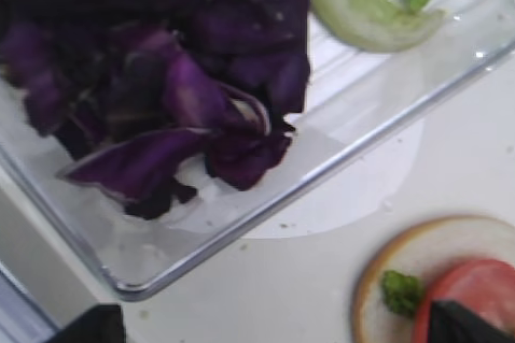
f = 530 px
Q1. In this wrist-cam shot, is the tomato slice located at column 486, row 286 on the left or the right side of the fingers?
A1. right

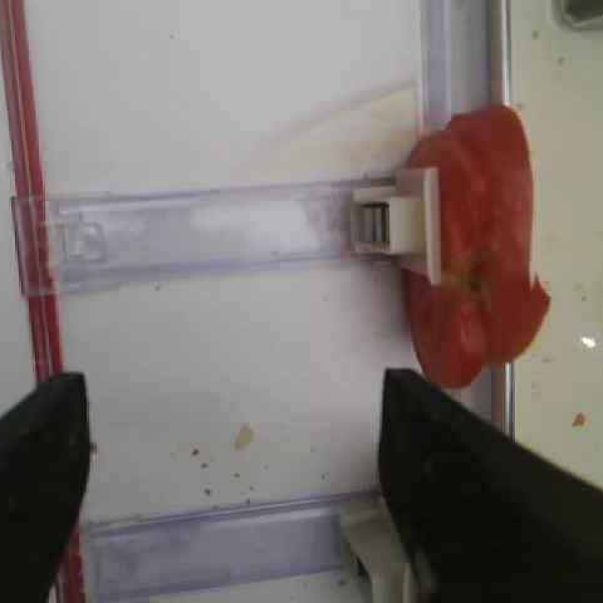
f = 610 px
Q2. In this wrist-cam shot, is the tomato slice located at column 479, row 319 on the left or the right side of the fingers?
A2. right

